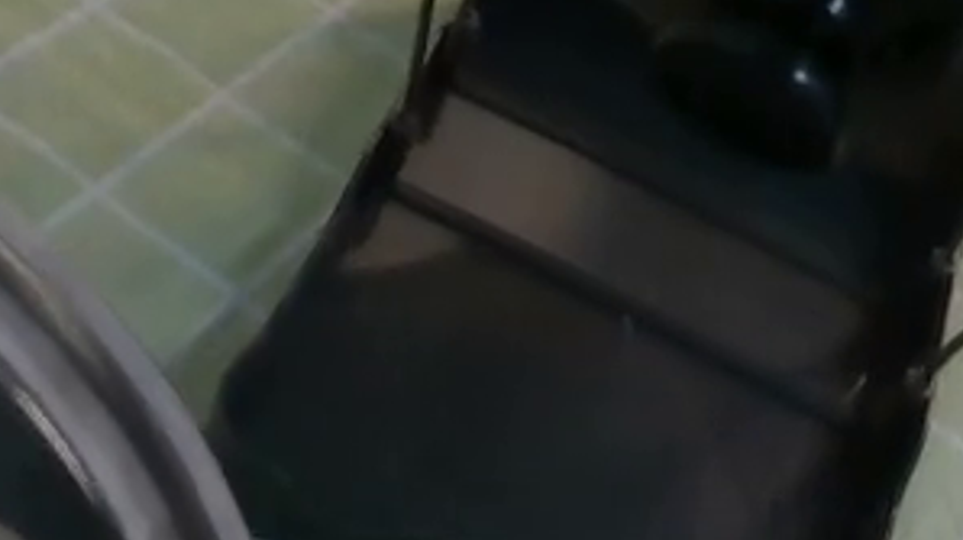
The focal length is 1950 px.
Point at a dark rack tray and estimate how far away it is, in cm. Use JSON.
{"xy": [576, 392], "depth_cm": 45.7}
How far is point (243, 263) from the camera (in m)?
0.48
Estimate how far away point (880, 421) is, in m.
0.48
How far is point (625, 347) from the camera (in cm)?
47.4
